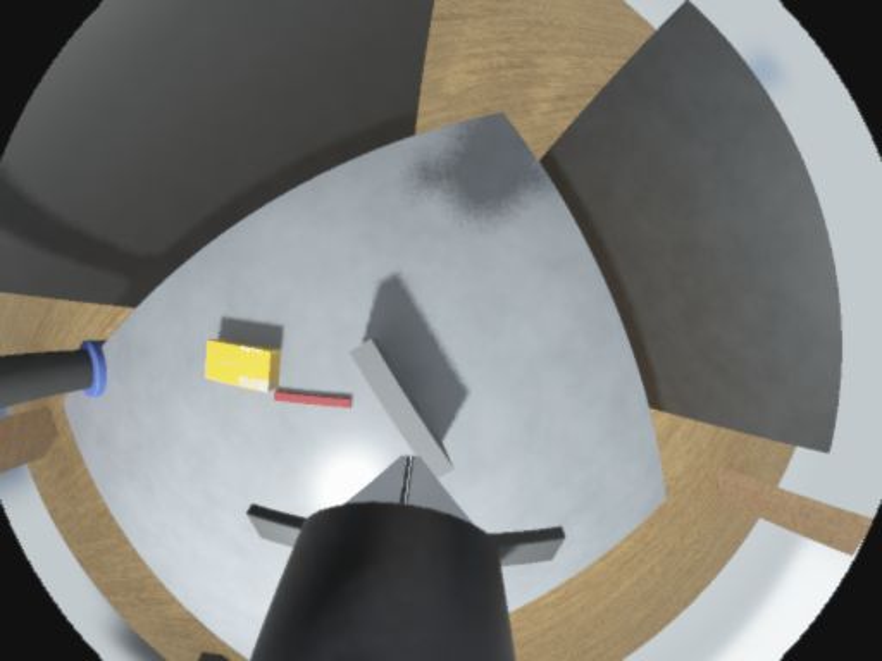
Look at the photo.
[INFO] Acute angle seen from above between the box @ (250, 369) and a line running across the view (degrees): 7 deg
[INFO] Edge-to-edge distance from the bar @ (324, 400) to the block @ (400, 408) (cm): 3.6 centimetres
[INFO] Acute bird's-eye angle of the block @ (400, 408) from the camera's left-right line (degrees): 59 deg
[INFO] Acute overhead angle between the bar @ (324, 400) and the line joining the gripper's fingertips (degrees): 1 deg
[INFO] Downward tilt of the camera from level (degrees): 82 deg
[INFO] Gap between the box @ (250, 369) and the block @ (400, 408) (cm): 8.8 centimetres
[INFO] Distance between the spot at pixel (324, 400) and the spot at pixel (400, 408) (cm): 10.1 centimetres
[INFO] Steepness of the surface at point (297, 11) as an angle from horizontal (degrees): 90 deg
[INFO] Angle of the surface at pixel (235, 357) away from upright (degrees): 90 deg
